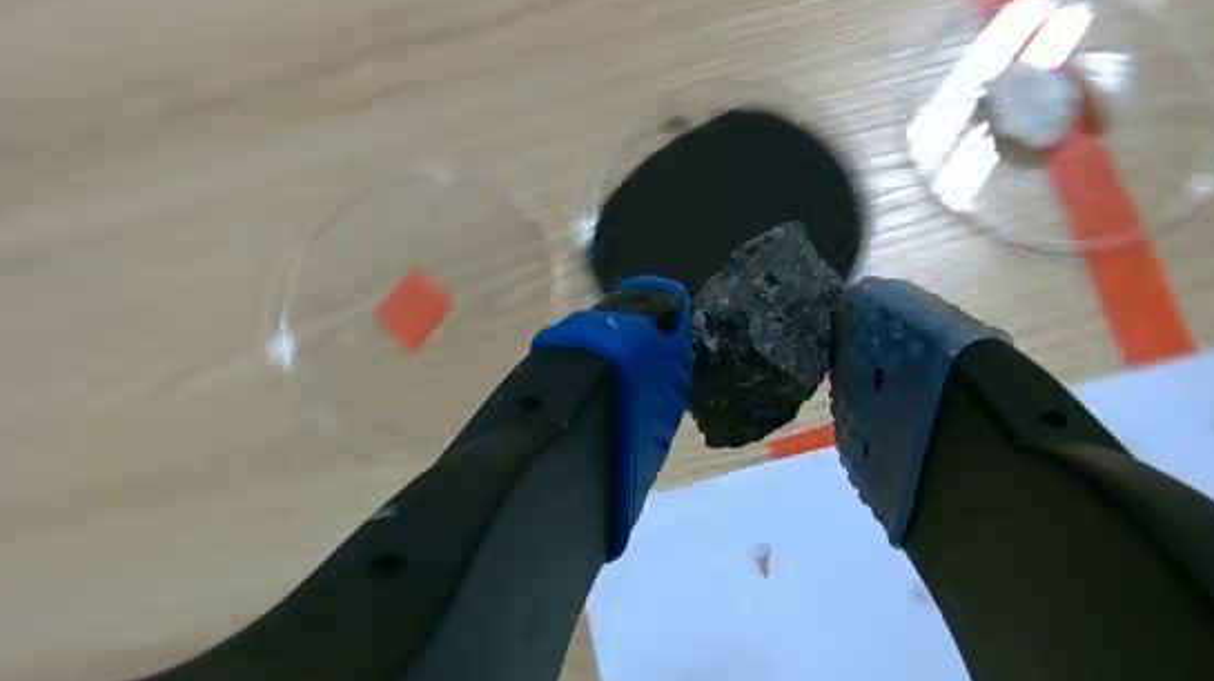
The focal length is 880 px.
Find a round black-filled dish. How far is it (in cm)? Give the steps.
Pixel: (742, 172)
Edges: (599, 214), (853, 185)
Size in pixels = sqrt((853 - 599)**2 + (214 - 185)**2) = 256 px
Physical size ~ 7.6 cm
Distance = focal length * physical size / size in pixels = 880 * 7.6 / 256 = 26.1 cm
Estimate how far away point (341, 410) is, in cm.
26.2
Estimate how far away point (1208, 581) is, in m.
0.072
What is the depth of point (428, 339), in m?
0.265
